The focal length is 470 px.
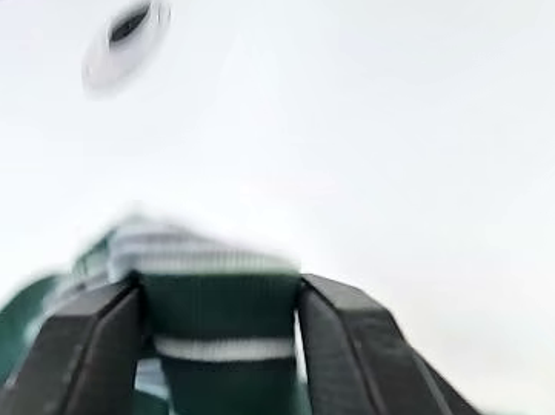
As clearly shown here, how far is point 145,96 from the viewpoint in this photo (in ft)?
0.866

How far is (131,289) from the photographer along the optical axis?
0.291 feet

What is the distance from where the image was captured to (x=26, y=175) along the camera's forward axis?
28.5 cm

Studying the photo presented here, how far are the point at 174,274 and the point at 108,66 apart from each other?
0.247 metres

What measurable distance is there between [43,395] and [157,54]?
25.1cm

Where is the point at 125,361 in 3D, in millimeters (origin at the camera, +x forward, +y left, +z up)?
(81, 27, -28)

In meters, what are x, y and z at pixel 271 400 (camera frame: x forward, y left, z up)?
(0.097, 0.001, -0.041)

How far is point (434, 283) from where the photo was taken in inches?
5.78

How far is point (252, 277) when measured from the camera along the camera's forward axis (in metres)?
0.091

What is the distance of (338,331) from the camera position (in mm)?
73

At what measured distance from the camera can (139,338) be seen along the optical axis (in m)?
0.091

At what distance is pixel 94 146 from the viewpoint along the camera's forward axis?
26.4cm

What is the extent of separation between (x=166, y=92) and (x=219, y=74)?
0.110 feet

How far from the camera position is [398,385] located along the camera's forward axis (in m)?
0.064

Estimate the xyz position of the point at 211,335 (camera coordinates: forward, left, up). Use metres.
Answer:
(0.093, 0.014, -0.026)
